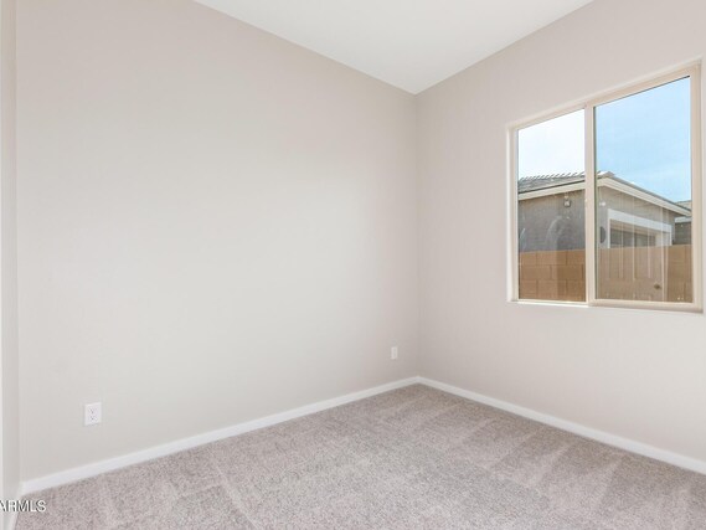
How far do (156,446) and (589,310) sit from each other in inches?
113

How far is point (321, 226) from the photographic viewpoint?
3125mm

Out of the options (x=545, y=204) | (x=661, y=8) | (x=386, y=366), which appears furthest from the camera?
(x=386, y=366)

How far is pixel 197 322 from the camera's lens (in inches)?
98.8

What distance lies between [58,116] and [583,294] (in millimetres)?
3357

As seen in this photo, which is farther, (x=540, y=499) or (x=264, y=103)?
(x=264, y=103)

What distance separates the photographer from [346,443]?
2.52 m

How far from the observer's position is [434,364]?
3.64 m

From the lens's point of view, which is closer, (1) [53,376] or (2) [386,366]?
(1) [53,376]

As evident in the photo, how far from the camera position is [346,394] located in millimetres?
3274

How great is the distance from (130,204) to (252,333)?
112 centimetres

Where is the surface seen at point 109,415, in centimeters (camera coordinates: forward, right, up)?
(221, -137, -85)

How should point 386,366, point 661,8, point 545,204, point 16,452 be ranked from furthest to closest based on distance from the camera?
point 386,366
point 545,204
point 661,8
point 16,452

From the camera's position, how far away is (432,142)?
3656mm

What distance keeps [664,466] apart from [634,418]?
0.87 ft

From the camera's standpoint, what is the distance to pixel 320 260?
3.12 m

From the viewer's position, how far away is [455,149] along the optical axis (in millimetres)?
3422

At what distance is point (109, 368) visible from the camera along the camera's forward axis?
7.25 feet

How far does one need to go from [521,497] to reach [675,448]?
1036 mm

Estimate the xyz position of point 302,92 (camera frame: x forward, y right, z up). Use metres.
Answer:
(3.03, -0.39, 1.34)

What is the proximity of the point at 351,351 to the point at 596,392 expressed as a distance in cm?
178

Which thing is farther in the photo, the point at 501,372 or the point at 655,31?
the point at 501,372

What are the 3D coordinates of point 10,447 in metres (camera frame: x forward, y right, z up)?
(1.71, -1.49, -0.80)
